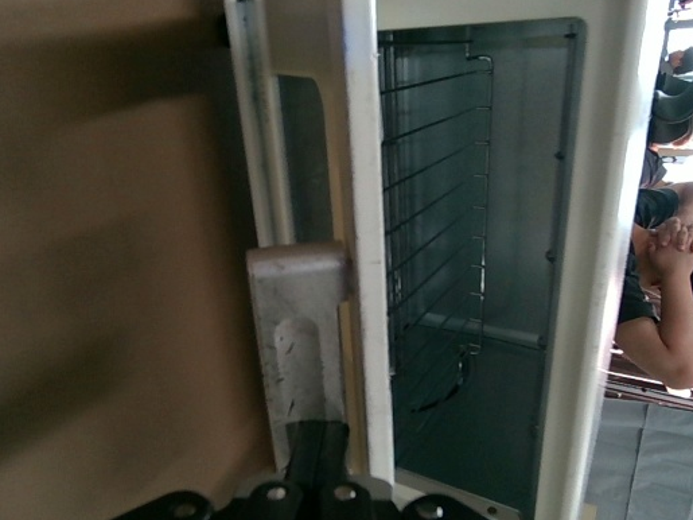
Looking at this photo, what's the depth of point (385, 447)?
Roughly 15.0 centimetres.
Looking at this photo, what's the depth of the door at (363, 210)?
Roughly 12.8 centimetres.
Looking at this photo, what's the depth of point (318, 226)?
Roughly 28.2 centimetres.
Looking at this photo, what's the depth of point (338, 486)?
Roughly 11.0 centimetres.
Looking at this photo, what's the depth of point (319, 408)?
Roughly 15.6 centimetres.
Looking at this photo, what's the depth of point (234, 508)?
Roughly 10.3 centimetres.
